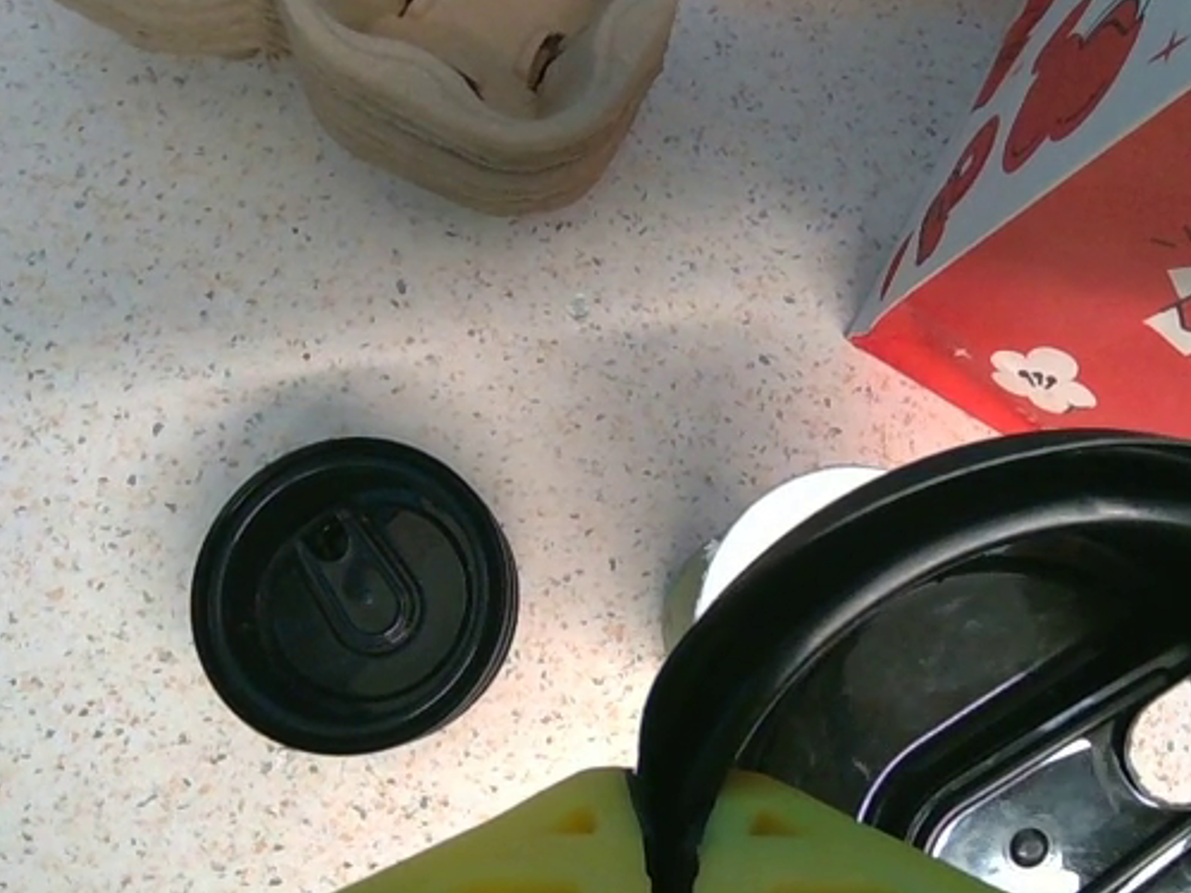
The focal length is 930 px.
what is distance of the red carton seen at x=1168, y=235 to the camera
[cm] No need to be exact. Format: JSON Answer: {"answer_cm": 22}
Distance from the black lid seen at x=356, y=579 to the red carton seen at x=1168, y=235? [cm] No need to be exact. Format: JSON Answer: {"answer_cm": 24}
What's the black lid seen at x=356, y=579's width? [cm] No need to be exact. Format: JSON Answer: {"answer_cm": 9}
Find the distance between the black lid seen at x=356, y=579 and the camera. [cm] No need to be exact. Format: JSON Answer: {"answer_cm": 28}
